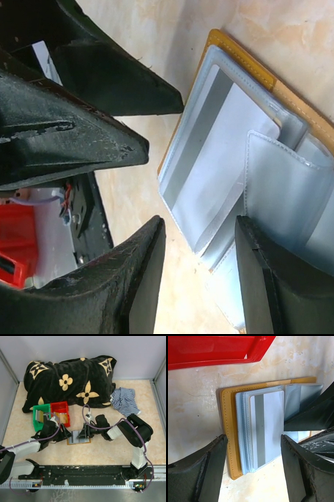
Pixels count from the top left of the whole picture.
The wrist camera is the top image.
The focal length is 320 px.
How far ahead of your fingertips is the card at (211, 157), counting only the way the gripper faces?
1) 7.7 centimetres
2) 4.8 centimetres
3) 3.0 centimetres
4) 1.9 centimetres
3
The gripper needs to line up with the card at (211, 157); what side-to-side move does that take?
0.4 centimetres right
